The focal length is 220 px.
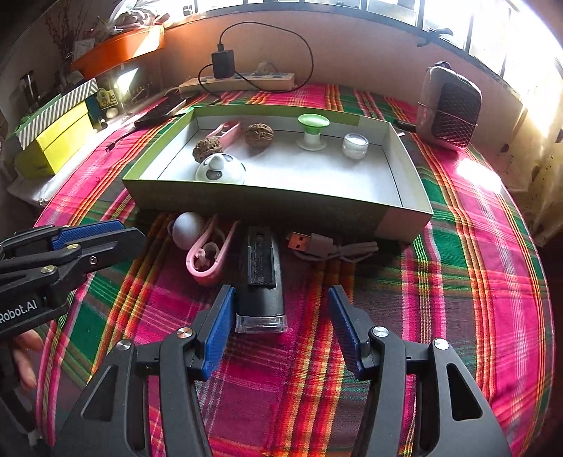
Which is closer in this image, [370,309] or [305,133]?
[370,309]

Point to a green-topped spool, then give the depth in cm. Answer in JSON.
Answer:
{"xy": [311, 132], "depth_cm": 20.4}

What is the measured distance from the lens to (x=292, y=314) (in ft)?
0.398

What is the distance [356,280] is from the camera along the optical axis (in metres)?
0.134

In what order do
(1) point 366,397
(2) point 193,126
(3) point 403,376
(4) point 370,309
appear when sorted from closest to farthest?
(3) point 403,376 < (1) point 366,397 < (4) point 370,309 < (2) point 193,126

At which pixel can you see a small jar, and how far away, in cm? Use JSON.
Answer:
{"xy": [355, 145], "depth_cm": 19.8}

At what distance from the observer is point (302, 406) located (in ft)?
0.292

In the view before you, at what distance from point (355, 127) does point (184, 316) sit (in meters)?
0.251

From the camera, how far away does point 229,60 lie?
34.2 centimetres

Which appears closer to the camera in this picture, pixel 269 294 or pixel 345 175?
pixel 269 294

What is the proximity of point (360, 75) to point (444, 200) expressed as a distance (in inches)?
15.91

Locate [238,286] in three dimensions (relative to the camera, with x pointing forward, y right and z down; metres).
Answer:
(0.113, -0.022, 0.027)

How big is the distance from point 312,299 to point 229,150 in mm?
175

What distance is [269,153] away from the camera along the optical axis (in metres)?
0.213

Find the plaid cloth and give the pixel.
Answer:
[474,281]

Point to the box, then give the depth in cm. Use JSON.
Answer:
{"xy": [264, 204], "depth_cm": 14.1}

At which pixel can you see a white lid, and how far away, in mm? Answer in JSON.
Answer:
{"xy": [220, 168], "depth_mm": 165}

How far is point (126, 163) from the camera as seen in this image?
0.220 metres

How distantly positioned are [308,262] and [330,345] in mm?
56

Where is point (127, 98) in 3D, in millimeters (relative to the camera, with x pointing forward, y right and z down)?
(358, -382, -345)

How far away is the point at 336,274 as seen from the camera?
13.6cm

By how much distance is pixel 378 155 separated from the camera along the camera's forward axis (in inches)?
8.58
